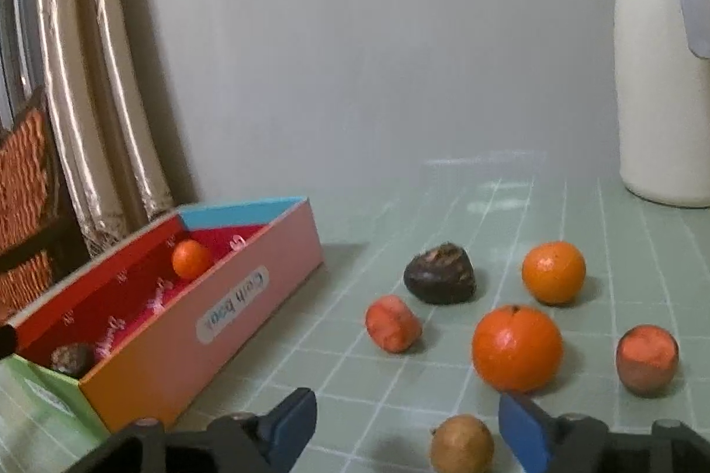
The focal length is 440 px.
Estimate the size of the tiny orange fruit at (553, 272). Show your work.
Actual span ≈ 3.6 cm
Edges: (550, 242), (557, 304)
Span in the image = √((557 - 550)² + (304 - 242)²) = 62 px
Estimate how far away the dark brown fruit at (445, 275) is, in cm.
27.3
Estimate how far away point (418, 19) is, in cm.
45.9
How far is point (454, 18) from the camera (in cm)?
44.3
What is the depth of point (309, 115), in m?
0.583
